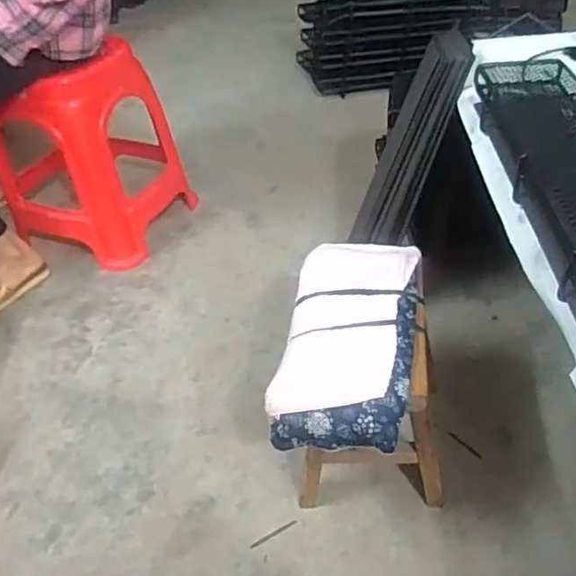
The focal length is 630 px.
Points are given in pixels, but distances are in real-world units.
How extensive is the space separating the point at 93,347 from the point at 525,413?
93.9 centimetres

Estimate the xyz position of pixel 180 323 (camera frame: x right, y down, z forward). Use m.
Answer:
(-0.244, 0.086, 1.501)

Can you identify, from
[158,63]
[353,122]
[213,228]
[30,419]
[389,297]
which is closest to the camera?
[389,297]

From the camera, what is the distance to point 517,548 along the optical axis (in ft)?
3.249

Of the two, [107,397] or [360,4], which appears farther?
[360,4]

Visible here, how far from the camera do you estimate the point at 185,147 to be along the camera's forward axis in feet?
6.831

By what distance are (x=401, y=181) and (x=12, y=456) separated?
36.28 inches

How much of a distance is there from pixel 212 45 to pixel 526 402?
1975 millimetres

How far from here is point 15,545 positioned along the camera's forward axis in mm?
1097

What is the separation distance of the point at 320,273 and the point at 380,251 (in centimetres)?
11.1

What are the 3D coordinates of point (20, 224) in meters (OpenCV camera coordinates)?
(-0.668, -0.156, 1.715)

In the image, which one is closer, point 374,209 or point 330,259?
point 330,259

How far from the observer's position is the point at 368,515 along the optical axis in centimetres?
107.8

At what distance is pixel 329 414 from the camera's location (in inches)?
33.51

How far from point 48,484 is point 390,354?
701mm

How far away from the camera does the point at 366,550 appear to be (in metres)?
1.027

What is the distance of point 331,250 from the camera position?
1096mm

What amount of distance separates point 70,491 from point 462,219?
40.60 inches

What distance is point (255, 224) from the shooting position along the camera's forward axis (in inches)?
67.82

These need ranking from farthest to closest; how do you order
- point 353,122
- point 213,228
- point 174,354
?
point 353,122 → point 213,228 → point 174,354

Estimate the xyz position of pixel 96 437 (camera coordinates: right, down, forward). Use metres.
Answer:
(-0.368, 0.295, 1.258)

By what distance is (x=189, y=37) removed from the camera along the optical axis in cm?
260.6

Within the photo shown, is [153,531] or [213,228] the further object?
[213,228]
